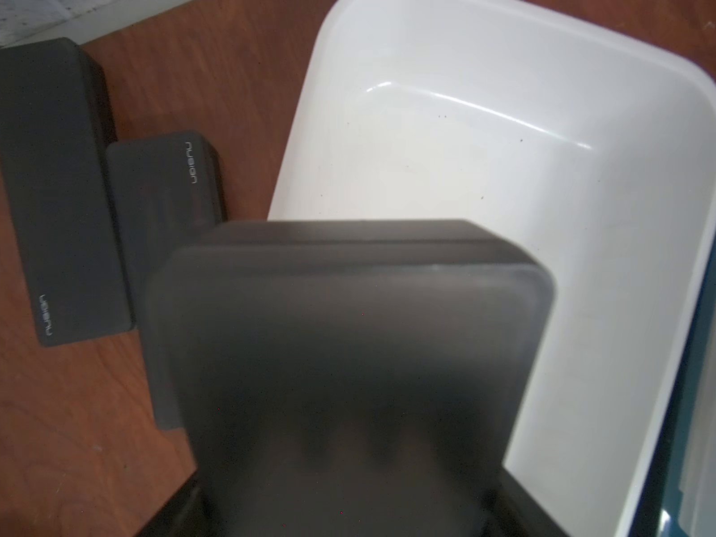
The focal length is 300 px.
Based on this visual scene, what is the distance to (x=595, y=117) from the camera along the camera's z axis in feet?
0.776

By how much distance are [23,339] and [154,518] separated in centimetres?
29.0

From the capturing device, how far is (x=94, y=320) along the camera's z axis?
21.6cm

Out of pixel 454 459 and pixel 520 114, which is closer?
pixel 454 459

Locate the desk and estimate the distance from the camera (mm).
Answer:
(21, 419), 239 mm

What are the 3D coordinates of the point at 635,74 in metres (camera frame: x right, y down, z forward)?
(0.194, -0.127, 0.218)

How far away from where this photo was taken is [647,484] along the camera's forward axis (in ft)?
0.659

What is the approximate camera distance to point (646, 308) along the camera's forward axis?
0.205 metres

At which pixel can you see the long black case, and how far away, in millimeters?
(55, 186), 212 millimeters

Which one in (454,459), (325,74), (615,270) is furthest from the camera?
(615,270)

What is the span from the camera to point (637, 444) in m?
0.188

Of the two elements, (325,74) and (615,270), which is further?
(615,270)

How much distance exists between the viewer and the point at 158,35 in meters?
0.236

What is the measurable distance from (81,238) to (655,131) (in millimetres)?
421

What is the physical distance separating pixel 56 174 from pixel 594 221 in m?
0.403

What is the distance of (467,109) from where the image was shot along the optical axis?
0.237 meters

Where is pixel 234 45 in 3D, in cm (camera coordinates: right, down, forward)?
(-9.7, -16.3, 23.8)

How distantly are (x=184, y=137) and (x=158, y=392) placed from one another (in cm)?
17.6

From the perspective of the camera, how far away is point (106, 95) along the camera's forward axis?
9.18 inches
